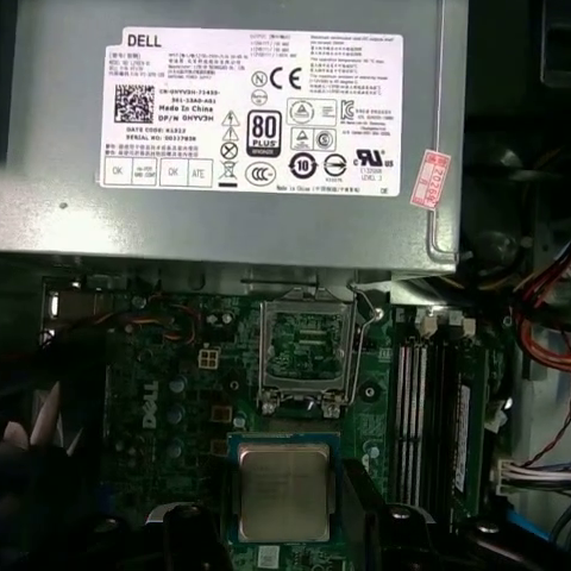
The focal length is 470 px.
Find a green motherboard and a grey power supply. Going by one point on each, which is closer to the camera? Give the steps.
Green motherboard: pixel (176, 394), depth ≈ 26.2 cm
Grey power supply: pixel (236, 132), depth ≈ 12.1 cm
Comparison: 12.1 < 26.2
Answer: grey power supply
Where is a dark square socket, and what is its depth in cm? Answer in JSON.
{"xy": [305, 350], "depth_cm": 26.2}
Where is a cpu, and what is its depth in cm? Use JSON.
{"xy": [284, 490], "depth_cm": 15.4}
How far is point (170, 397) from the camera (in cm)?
26.2
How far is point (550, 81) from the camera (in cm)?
12.2
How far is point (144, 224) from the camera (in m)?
0.12
